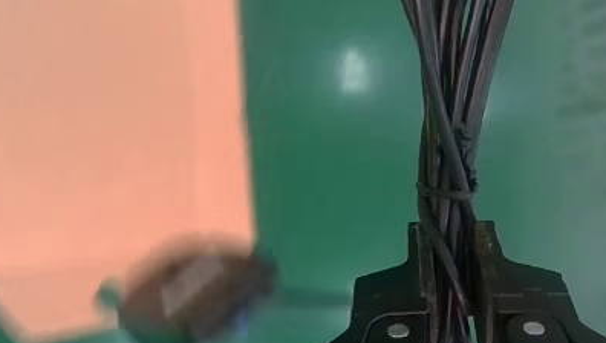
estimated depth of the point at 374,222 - 72.4 cm
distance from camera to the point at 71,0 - 49.6 cm
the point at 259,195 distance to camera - 60.2 cm
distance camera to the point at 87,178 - 49.2 cm
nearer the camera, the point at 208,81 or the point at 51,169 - the point at 51,169
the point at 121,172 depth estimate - 50.9 cm
